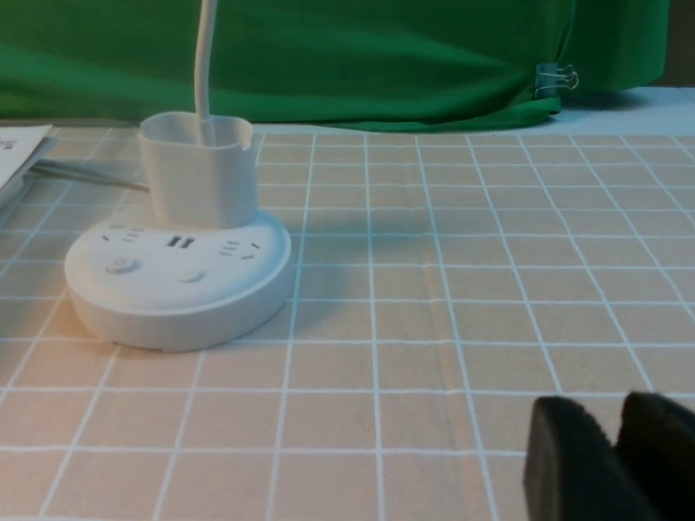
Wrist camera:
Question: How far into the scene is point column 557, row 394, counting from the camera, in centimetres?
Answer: About 34.3 centimetres.

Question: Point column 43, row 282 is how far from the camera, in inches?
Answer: About 16.3 inches.

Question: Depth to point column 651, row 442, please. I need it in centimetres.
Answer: About 11.0 centimetres.

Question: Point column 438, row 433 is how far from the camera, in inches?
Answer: About 12.5 inches.

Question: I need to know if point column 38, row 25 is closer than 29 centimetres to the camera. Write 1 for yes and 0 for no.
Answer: 0

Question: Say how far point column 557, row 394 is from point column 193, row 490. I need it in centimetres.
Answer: About 18.8 centimetres.

